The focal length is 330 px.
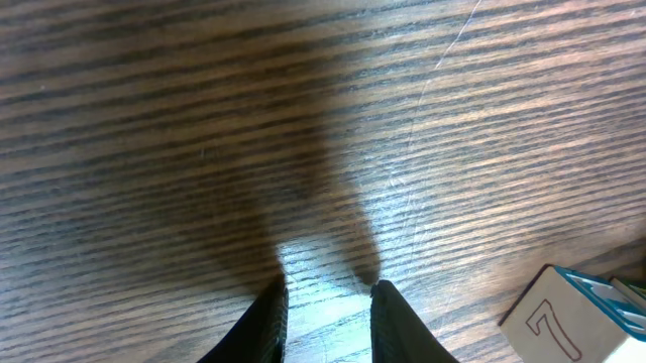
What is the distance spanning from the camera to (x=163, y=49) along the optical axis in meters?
0.065

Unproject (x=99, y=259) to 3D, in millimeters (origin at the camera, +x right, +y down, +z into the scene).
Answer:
(-57, 20, 82)

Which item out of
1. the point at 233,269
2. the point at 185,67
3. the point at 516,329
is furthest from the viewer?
the point at 516,329

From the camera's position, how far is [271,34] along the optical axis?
6.6 centimetres

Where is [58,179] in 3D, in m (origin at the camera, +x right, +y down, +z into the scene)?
(-0.059, -0.001, 0.072)

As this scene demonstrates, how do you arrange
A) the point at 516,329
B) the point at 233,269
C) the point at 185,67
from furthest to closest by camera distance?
the point at 516,329 → the point at 233,269 → the point at 185,67

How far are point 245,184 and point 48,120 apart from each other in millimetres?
42

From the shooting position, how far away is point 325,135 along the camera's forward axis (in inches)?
3.05

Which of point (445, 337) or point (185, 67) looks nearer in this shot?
point (185, 67)

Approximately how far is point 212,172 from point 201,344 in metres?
0.058

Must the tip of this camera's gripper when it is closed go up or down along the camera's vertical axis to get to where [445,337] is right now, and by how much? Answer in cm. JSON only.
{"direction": "down", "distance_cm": 2.2}

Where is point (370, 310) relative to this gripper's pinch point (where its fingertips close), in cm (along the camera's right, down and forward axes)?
(1.5, 0.4, 0.3)

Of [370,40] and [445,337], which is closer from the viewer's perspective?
[370,40]

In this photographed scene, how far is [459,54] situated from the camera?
0.242 ft

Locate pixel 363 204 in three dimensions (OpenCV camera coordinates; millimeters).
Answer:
(10, 6, 87)

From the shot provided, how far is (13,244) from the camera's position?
77 millimetres

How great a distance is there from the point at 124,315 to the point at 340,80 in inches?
3.41

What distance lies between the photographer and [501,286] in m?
0.109

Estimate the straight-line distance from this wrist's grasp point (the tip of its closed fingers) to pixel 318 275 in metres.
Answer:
0.007

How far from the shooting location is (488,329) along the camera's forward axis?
0.118m

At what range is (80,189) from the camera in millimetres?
74

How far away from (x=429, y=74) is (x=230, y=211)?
5.8 cm

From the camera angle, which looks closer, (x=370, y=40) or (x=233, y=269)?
(x=370, y=40)

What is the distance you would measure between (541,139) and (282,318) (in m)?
0.084

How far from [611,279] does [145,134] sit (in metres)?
0.156

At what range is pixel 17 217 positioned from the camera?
7.4 cm

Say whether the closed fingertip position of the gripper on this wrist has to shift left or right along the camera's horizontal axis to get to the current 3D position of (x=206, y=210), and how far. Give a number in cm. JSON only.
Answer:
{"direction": "left", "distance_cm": 2.8}
